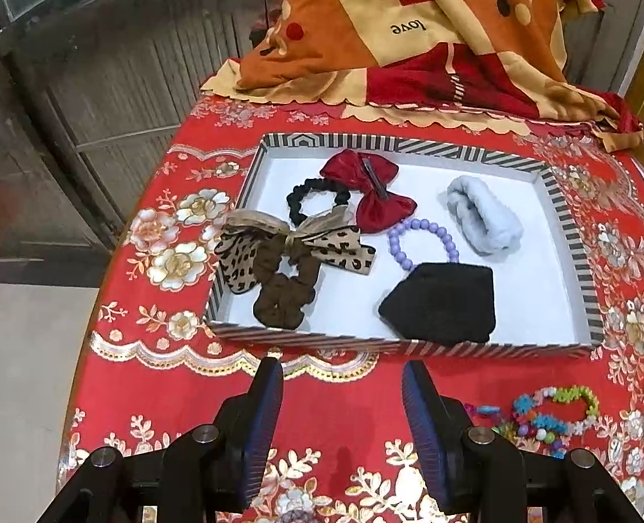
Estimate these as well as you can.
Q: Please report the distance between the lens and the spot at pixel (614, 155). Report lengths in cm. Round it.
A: 42 cm
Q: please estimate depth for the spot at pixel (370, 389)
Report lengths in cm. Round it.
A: 25 cm
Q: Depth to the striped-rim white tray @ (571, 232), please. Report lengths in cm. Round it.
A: 29 cm
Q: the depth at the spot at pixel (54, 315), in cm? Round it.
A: 125 cm
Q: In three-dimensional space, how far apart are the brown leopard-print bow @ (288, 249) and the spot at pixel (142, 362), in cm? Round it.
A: 16 cm
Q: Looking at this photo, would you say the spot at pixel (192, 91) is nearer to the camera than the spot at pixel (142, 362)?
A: no
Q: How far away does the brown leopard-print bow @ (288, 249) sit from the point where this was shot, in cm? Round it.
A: 30 cm
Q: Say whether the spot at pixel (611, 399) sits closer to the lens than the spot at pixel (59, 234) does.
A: yes
